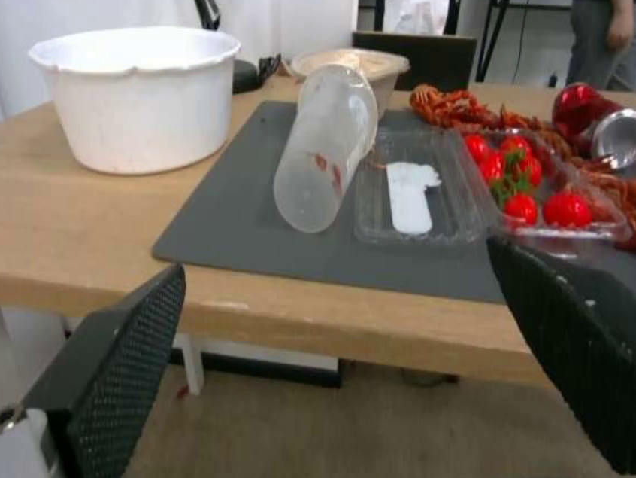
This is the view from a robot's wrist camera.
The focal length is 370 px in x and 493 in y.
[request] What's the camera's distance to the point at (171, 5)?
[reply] 0.814 m
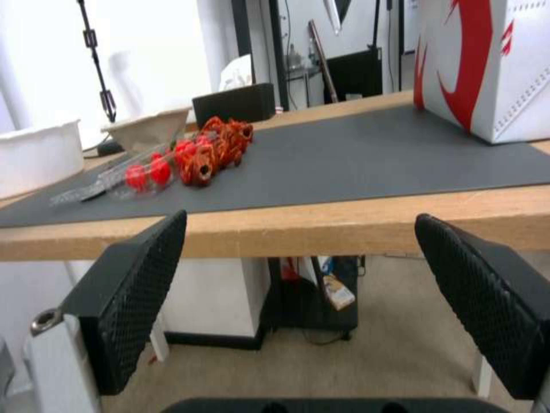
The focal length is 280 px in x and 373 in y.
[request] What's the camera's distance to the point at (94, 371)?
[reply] 0.070 m
